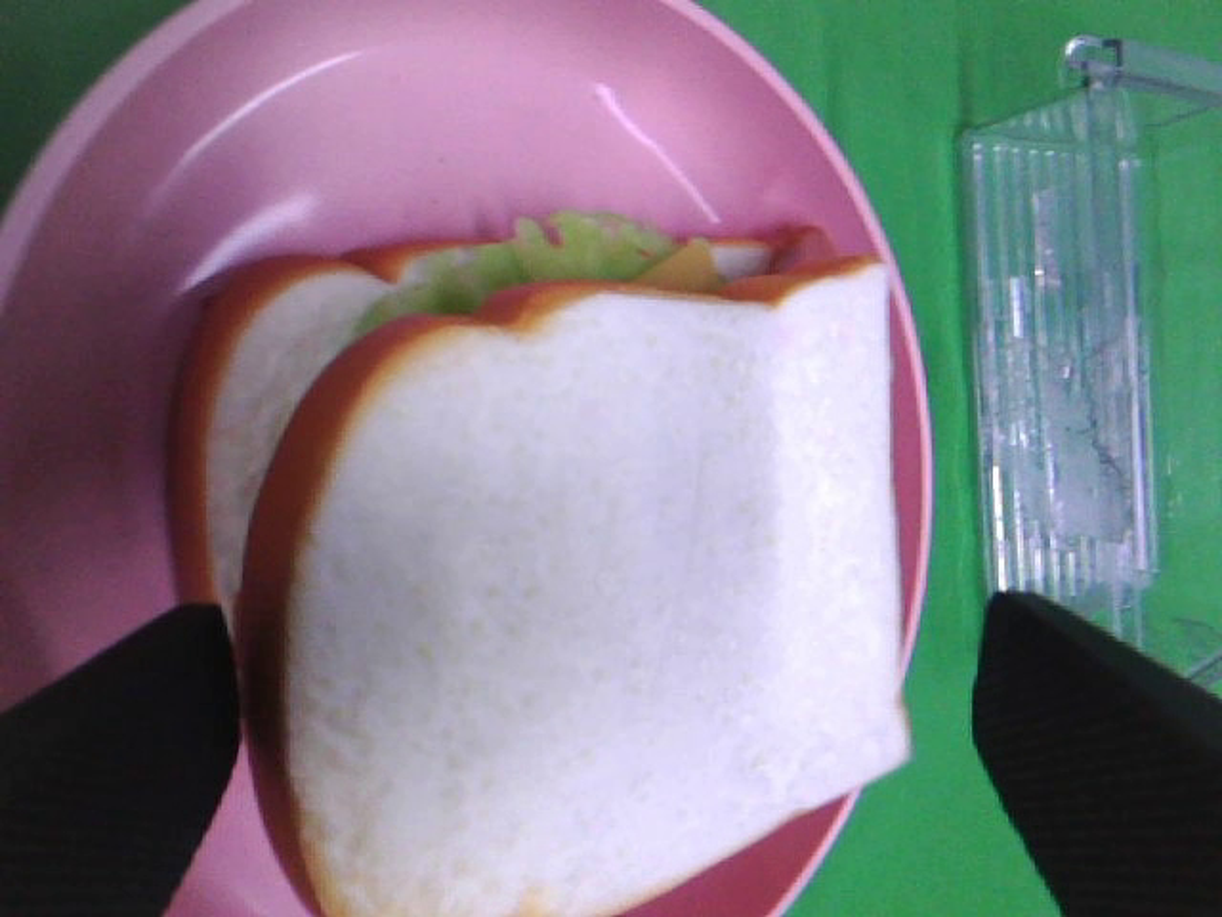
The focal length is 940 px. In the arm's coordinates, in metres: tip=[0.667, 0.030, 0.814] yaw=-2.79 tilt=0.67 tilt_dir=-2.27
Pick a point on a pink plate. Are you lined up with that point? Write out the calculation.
Pink plate: pixel (270, 125)
Spot straight below the gripper: (531, 629)
Offset right in the image ≈ -0.023 m
Offset up in the image ≈ 0.078 m
Image right, in the arm's axes = (cos(yaw), sin(yaw)) = (cos(-2.79), sin(-2.79)) = (-0.939, -0.344)
Image up, in the arm's axes = (-sin(yaw), cos(yaw)) = (0.344, -0.939)
Move = offset right · image right + offset up · image up = -0.023 · (-0.939, -0.344) + 0.078 · (0.344, -0.939) = (0.048, -0.065) m
New position = tip + move = (0.667, 0.030) + (0.048, -0.065) = (0.715, -0.035) m
Distance to move = √(0.048² + (-0.065)²) = 0.081 m
Lined up (within 0.02 m)? 0.081 ≥ 0.02, so no
